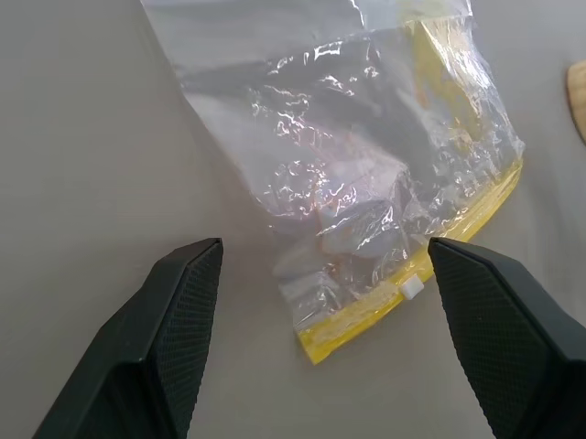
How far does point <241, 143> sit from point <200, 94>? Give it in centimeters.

1.7 centimeters

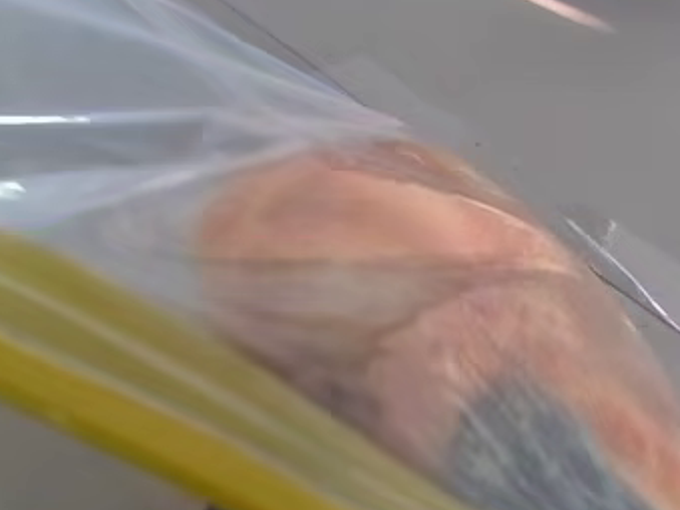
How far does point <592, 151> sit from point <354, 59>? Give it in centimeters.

9.8 centimeters

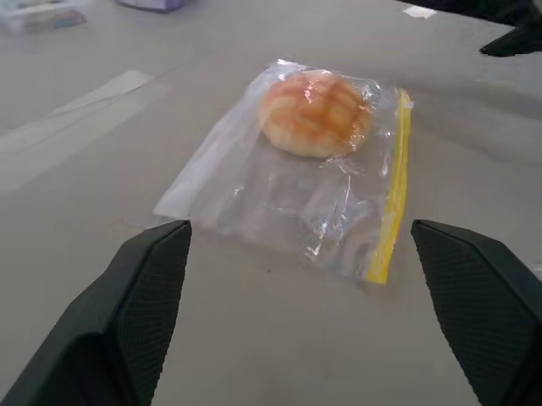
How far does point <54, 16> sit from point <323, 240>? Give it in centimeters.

44.8 centimeters

